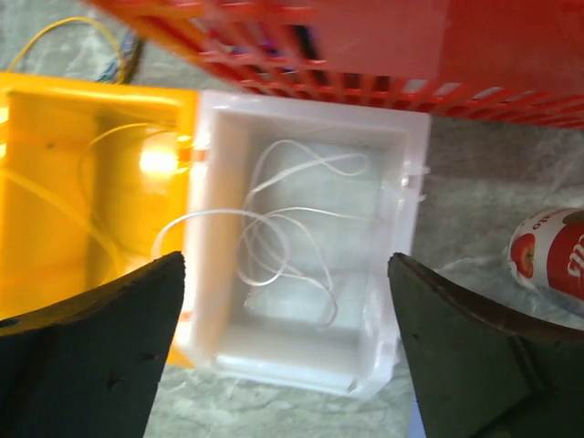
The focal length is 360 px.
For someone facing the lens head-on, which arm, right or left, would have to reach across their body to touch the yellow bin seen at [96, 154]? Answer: left
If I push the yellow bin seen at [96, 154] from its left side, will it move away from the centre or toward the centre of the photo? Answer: toward the centre
